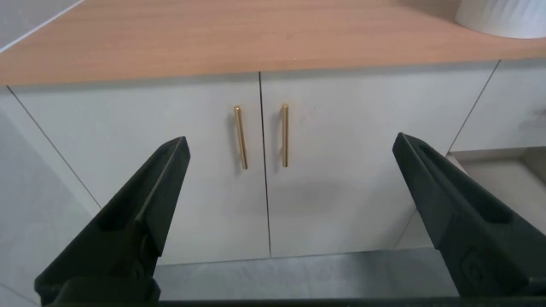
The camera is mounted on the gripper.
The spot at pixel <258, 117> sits fifty-one centimetres from the camera.
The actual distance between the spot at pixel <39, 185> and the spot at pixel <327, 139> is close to fifty-six centimetres.
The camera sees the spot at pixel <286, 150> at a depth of fifty-four centimetres.
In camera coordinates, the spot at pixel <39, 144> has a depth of fifty-one centimetres.
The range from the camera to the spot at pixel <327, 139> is fifty-six centimetres.
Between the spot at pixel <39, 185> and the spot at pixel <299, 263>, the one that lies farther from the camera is the spot at pixel <299, 263>.
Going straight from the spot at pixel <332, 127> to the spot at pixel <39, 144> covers fifty-four centimetres.
